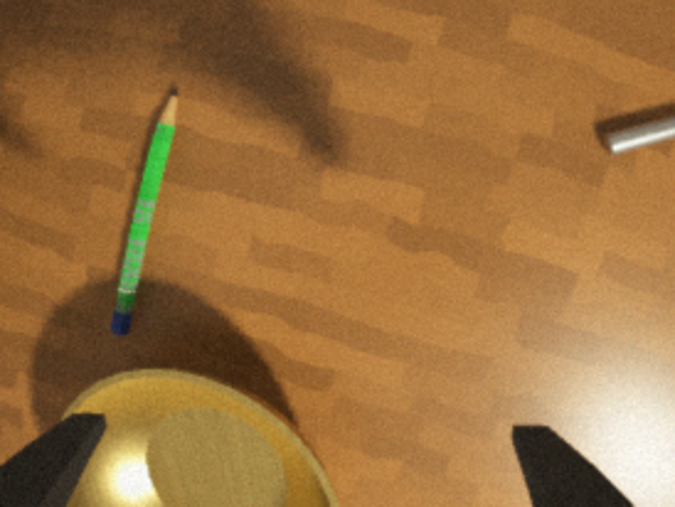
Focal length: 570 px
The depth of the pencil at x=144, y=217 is 21 cm.
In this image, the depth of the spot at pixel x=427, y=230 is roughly 21 cm.
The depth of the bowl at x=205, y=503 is 23 cm.
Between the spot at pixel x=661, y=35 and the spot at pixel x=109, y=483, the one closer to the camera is the spot at pixel x=661, y=35.
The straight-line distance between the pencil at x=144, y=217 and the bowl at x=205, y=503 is 13 cm.
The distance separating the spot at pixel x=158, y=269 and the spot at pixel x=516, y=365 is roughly 15 cm.
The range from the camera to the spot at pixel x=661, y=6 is 18 cm.
